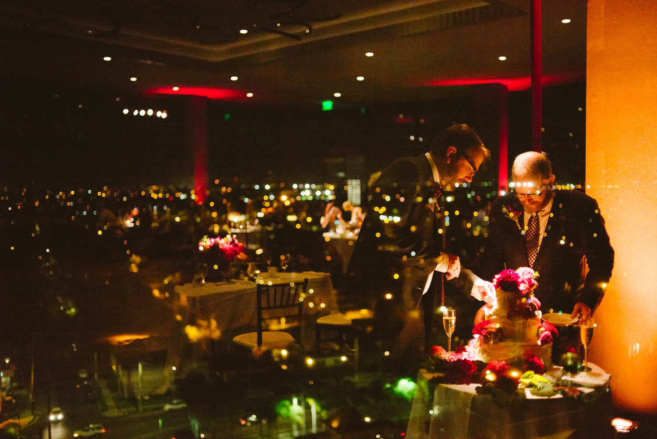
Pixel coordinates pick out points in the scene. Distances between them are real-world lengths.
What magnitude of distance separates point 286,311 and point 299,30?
4.54m

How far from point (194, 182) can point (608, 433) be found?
10.7m

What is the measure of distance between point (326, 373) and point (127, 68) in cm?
698

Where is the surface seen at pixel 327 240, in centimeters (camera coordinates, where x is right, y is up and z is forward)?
(-1, -34, 858)

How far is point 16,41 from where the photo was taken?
768 centimetres

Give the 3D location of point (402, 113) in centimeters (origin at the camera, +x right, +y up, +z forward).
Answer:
(186, 268, 1362)

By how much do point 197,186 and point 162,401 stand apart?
843 cm

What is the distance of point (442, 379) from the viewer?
6.55 ft

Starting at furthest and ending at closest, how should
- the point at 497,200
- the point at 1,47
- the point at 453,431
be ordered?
the point at 1,47 > the point at 497,200 > the point at 453,431

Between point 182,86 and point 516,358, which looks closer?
point 516,358

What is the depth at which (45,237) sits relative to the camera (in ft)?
40.7

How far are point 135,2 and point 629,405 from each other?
21.0ft

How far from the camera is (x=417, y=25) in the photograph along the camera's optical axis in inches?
263

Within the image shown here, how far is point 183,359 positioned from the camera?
414 centimetres

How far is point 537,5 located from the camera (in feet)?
8.08

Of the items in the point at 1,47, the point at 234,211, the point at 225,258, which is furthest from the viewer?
the point at 234,211

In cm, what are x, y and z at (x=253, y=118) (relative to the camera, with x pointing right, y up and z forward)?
(-211, 284, 1513)

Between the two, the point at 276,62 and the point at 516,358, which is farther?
the point at 276,62

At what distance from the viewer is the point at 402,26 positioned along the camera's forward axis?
680 cm

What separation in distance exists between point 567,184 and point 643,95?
719 millimetres

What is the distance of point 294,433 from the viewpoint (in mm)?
3199

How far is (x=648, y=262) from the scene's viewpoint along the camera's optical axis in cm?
279

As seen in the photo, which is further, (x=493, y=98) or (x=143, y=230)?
(x=143, y=230)
